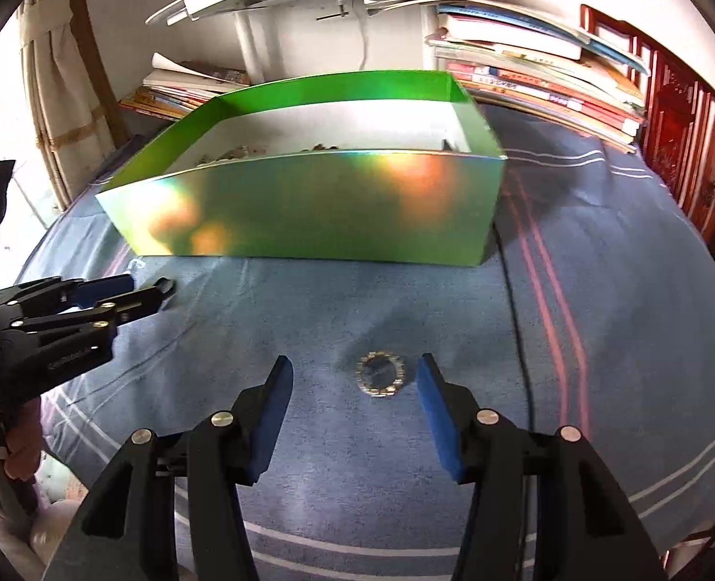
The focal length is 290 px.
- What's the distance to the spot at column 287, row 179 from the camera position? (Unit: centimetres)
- 13.3 centimeters
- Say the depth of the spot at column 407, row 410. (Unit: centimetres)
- 12.2 centimeters
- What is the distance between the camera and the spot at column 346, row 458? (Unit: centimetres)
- 11.1 centimeters
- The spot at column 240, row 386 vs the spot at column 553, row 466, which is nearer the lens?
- The spot at column 553, row 466
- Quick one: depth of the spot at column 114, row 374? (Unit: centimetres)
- 14.2 centimeters
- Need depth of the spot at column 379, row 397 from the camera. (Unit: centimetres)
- 12.7 centimeters
